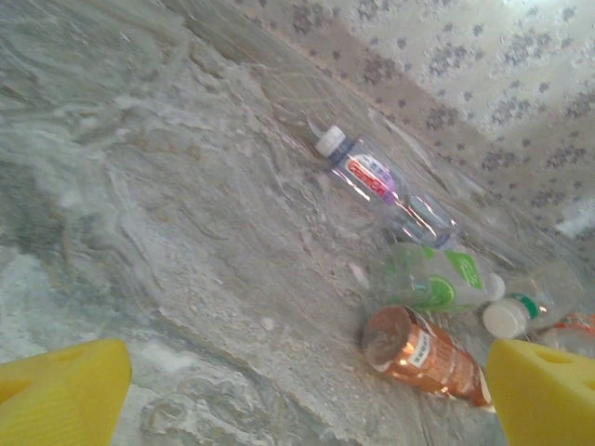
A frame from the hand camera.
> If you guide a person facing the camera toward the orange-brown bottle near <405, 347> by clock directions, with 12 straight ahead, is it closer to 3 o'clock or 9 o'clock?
9 o'clock
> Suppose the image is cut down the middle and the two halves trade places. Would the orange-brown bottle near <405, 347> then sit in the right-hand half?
no
